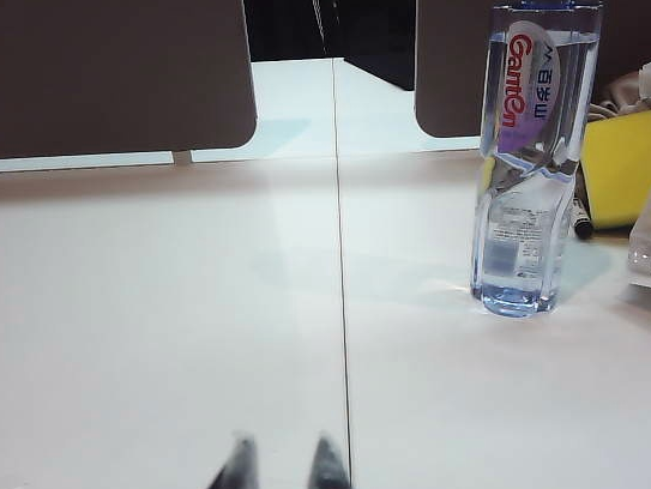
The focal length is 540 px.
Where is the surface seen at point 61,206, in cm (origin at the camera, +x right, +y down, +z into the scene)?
(-28.9, -4.2, 60.8)

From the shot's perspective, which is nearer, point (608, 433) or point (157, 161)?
point (608, 433)

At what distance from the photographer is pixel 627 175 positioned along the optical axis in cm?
47.8

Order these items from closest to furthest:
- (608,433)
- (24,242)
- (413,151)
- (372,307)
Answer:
1. (608,433)
2. (372,307)
3. (24,242)
4. (413,151)

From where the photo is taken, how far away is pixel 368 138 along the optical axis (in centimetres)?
77.3

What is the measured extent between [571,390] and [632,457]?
5.1 centimetres

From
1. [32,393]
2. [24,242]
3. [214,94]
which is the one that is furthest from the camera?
[214,94]

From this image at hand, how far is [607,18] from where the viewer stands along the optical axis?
0.592 meters

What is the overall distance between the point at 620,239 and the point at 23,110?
0.665m

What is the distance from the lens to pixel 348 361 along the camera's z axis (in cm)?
35.7

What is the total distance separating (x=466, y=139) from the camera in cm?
74.1

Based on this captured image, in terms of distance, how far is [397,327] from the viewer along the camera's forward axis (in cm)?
38.4

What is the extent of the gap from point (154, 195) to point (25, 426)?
33.9 cm

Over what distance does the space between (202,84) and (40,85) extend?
0.187 meters

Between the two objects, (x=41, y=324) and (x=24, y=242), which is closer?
(x=41, y=324)

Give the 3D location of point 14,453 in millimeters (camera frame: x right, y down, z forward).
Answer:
(-171, 115, 307)

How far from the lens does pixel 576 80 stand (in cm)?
31.0

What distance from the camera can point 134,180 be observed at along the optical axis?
2.192ft

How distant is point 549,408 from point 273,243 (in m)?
0.279

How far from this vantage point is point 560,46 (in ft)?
0.984

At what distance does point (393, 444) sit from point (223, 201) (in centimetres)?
37.0

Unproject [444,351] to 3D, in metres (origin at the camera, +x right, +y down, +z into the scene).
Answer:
(0.078, 0.071, 0.359)
